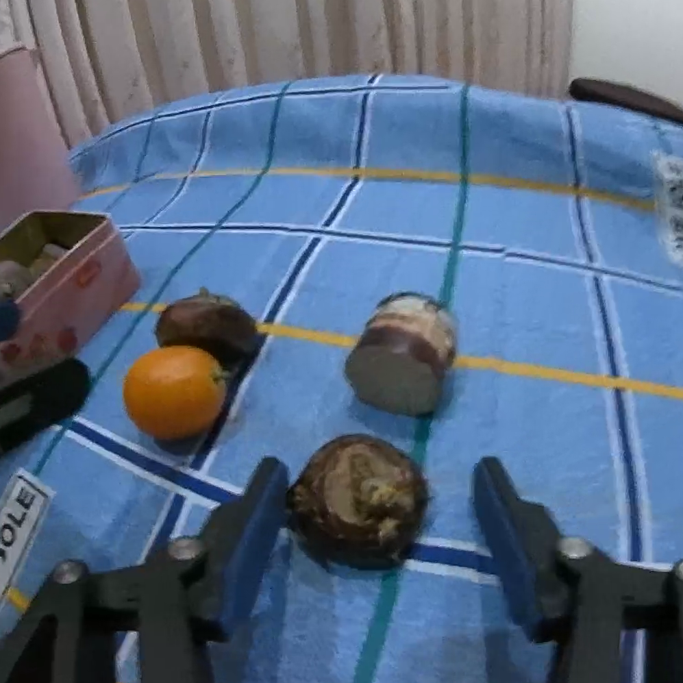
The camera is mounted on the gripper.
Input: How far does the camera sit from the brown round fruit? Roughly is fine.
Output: Approximately 11 cm
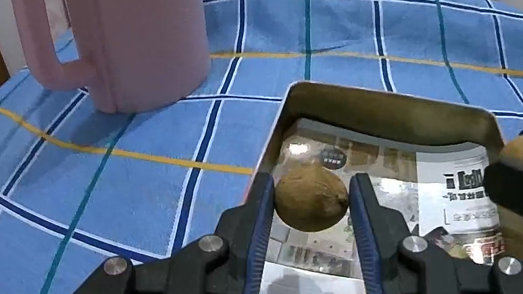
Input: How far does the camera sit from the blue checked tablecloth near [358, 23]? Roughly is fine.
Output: Approximately 35 cm
